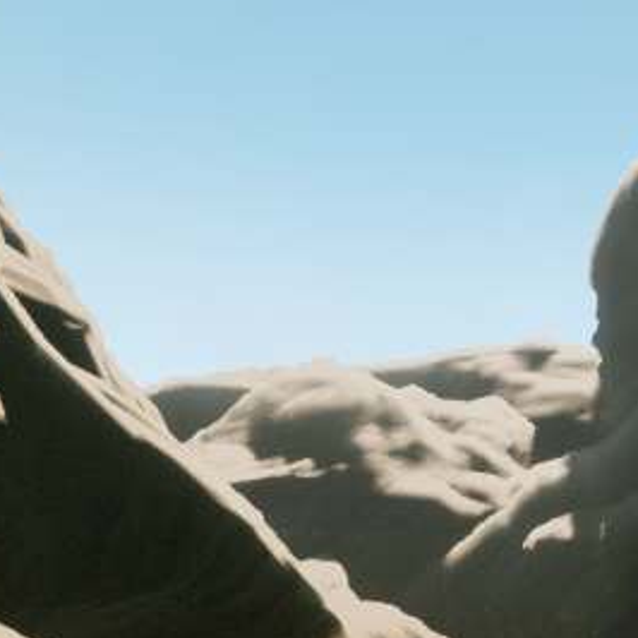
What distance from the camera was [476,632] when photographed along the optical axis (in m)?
60.6

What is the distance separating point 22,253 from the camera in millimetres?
20849

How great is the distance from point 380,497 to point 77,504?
54.4m

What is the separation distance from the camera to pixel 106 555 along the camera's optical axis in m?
15.2

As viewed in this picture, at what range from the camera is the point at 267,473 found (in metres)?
61.6

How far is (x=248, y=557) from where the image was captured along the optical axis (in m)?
17.1

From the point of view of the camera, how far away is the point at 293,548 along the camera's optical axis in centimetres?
7000

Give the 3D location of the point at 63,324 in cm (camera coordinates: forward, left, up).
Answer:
(1856, 557, -38)

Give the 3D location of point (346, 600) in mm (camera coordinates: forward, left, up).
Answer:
(53411, -1960, -20639)

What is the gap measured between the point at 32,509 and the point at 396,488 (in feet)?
183

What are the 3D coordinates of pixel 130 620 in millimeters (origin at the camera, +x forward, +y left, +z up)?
(17128, 4268, -6897)

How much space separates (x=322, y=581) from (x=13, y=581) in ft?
143

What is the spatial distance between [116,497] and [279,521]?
179ft

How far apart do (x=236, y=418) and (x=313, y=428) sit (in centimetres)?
680

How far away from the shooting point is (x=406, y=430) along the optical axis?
243 ft

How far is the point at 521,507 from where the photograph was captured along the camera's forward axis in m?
64.2

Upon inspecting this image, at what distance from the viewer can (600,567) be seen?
49.5 meters
